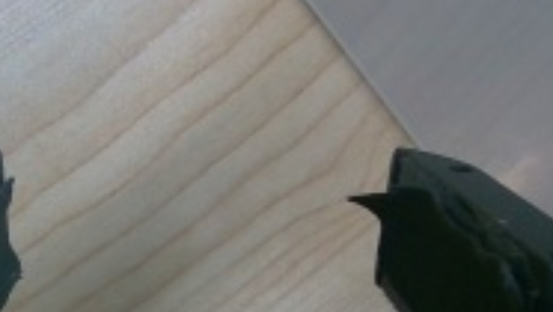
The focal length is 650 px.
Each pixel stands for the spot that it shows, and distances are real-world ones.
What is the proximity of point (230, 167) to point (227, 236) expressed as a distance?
0.054 feet

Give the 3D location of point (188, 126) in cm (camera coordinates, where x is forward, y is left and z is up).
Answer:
(15.4, 2.1, 0.7)

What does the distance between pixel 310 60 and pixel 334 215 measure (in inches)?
1.55

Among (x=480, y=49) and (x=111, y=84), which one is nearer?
(x=111, y=84)

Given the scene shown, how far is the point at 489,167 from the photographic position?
180mm

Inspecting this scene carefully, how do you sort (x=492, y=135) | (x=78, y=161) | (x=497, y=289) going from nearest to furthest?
1. (x=497, y=289)
2. (x=78, y=161)
3. (x=492, y=135)

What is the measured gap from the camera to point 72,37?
5.86 inches

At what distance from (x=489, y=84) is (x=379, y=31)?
0.109 ft

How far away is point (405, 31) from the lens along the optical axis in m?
0.180

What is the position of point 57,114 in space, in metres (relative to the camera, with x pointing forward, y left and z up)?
(0.144, 0.050, 0.010)

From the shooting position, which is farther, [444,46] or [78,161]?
[444,46]

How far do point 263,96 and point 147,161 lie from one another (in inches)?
1.32

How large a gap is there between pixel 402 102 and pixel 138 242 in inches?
3.04

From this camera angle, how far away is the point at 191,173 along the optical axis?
15.2cm

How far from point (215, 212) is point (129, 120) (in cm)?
3.0

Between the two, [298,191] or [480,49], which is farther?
[480,49]

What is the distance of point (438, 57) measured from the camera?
0.596 ft

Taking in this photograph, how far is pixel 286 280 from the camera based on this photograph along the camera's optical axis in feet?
0.509

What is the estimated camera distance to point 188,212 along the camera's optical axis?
0.150m

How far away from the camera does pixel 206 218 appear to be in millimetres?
152

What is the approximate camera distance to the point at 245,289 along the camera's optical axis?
0.496 ft

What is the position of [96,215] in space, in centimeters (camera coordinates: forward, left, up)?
(14.2, 4.1, -1.3)

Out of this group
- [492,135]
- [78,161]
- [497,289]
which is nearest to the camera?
[497,289]
